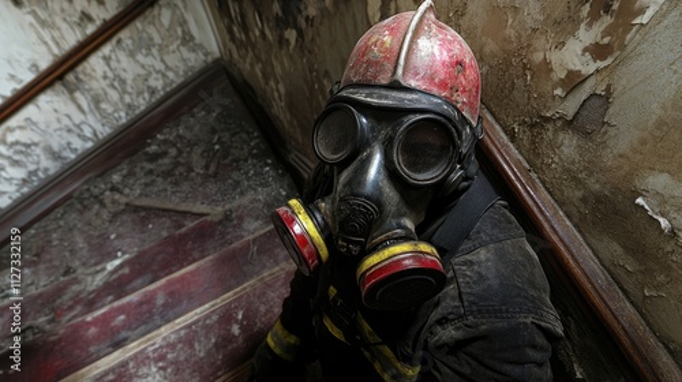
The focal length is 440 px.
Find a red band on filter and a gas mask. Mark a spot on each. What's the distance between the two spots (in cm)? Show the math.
Red band on filter: pixel (400, 276), depth ~ 47.5 cm
Gas mask: pixel (379, 190), depth ~ 50.8 cm
Gap in the image plane ~ 9.4 cm
Depth gap = 50.8 - 47.5 = 3.3 cm
Straight-line distance = sqrt(gap in the image plane**2 + depth gap**2) = sqrt(9.4**2 + 3.3**2) = 10.0 cm
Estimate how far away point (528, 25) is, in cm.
57.7
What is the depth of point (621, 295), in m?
0.56
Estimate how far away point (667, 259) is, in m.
0.50
